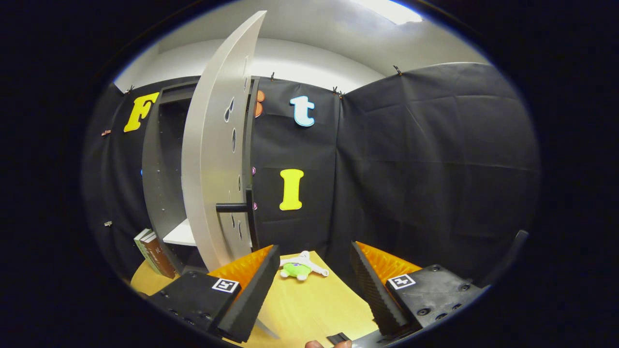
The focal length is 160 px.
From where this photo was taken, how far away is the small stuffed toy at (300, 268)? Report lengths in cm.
Approximately 67.8 cm
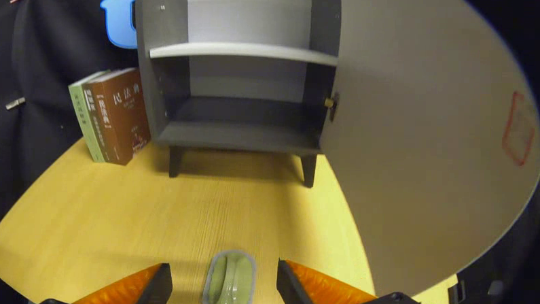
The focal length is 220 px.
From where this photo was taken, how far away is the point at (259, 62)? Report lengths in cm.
Approximately 55.4 cm
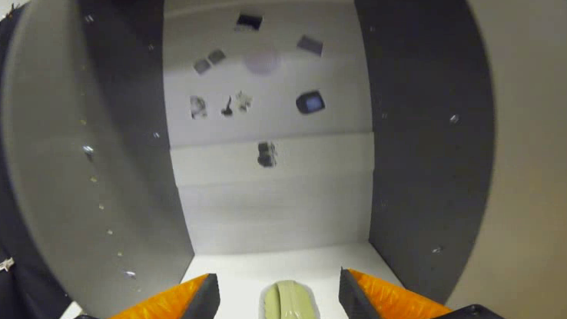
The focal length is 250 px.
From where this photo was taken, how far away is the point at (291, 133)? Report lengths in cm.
Approximately 40.3 cm
